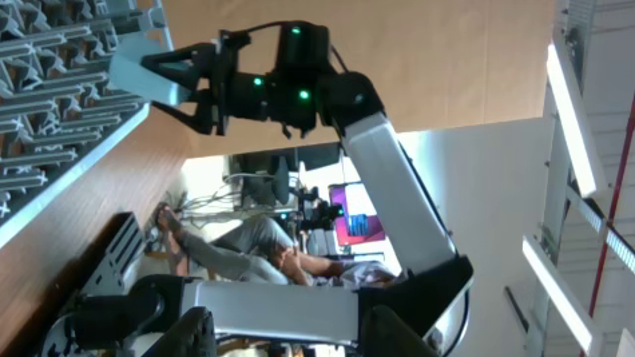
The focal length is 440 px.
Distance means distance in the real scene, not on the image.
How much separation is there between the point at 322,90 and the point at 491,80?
518mm

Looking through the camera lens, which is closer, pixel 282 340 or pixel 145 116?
pixel 282 340

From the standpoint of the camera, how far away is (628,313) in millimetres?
3649

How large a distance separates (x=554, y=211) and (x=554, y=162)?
0.42 metres

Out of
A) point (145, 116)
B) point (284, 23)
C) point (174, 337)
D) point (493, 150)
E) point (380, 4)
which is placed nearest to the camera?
point (174, 337)

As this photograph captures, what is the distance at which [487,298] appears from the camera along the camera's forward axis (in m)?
4.28

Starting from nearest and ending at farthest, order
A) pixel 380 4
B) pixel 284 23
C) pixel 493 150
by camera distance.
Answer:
pixel 284 23 → pixel 380 4 → pixel 493 150

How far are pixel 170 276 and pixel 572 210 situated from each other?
3.77 m

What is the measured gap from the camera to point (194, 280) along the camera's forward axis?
50.3 centimetres

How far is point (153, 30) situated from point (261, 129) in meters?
0.35

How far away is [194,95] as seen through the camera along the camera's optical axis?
20.05 inches

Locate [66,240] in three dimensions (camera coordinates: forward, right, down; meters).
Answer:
(0.529, -0.318, 0.078)

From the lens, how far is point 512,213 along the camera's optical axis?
393.0cm

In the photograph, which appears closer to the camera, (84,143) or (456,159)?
(84,143)

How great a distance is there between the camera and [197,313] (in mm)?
85

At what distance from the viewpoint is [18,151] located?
45.5 centimetres

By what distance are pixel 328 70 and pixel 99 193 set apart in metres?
0.37

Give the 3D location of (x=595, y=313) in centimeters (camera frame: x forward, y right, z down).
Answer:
(368.1, 226.8, 110.5)

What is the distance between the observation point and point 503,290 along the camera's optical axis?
166.71 inches

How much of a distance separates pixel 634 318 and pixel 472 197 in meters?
1.57

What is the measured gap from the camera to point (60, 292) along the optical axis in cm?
51.0

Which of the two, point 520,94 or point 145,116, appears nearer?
point 145,116

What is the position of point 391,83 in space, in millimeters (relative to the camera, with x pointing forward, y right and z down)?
(897, 149, -194)
